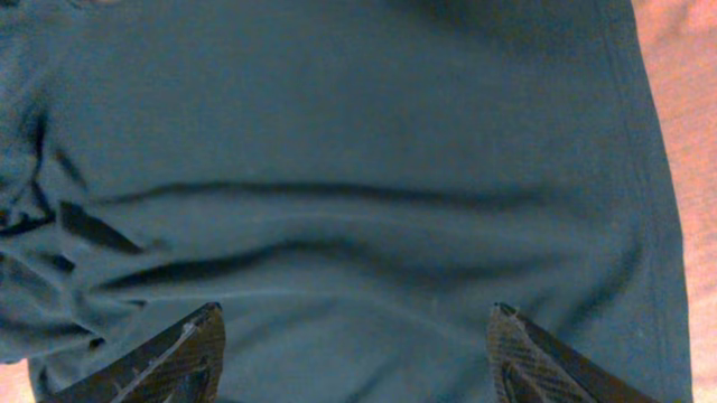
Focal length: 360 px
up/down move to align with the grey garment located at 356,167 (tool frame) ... down by 2.1 centimeters
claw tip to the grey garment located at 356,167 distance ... 19.1 centimeters
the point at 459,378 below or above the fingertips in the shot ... below
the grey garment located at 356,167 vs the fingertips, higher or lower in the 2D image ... higher
